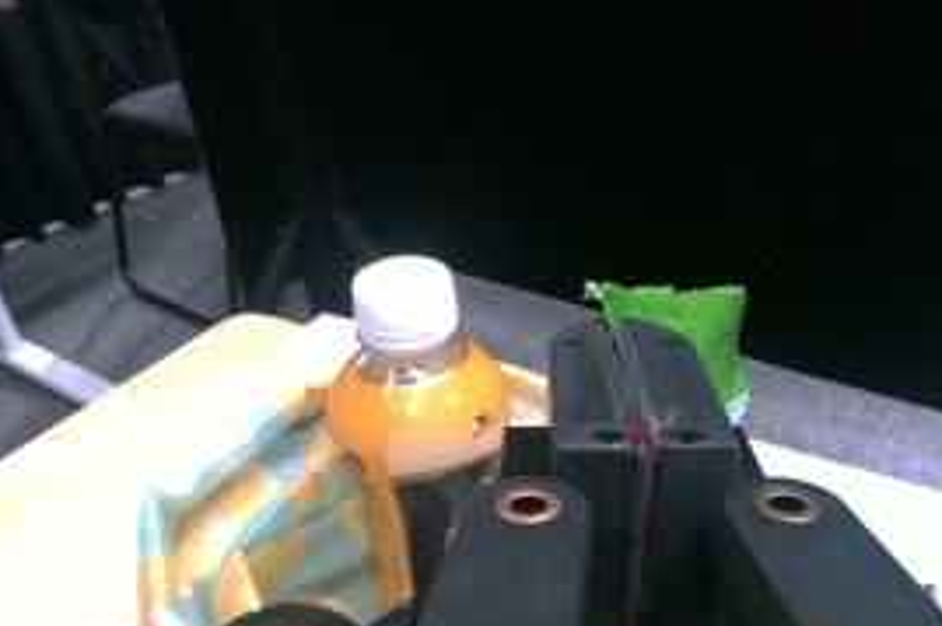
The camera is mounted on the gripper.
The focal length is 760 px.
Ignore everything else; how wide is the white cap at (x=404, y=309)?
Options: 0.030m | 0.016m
0.030m
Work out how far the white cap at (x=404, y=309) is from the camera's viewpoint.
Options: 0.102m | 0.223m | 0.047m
0.223m
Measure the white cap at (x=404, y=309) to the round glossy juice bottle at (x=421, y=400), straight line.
0.029m
